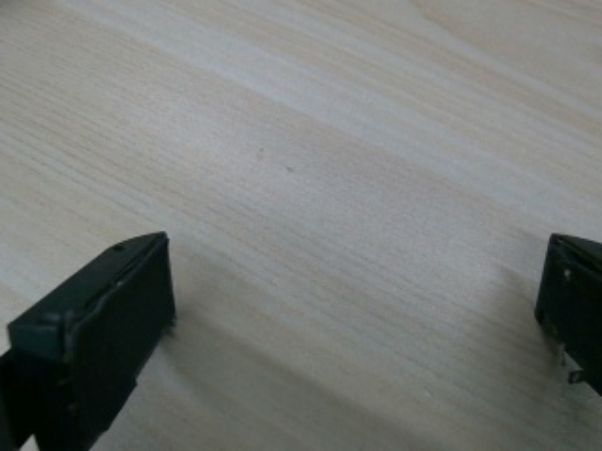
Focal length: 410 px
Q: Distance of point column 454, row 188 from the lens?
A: The depth is 112 millimetres.
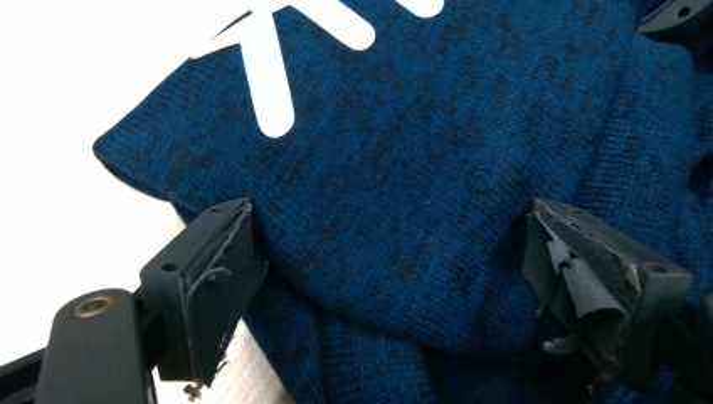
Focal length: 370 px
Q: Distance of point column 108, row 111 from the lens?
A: The depth is 147 millimetres.
